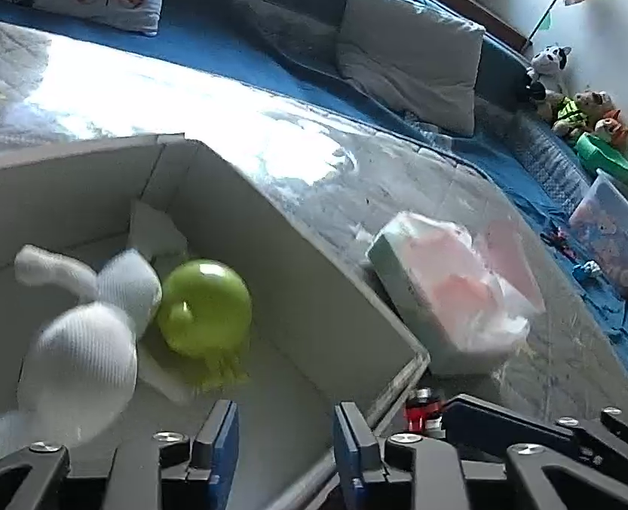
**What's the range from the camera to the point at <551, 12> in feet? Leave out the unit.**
8.0

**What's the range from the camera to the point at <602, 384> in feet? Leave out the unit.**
1.7

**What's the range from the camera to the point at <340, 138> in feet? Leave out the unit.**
2.0

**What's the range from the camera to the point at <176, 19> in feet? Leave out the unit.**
5.0

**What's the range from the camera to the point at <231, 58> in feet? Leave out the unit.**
4.9

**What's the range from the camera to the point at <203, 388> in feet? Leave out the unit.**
0.9

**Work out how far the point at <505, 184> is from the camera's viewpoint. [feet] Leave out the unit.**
6.1

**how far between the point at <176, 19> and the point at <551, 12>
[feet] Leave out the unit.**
6.2

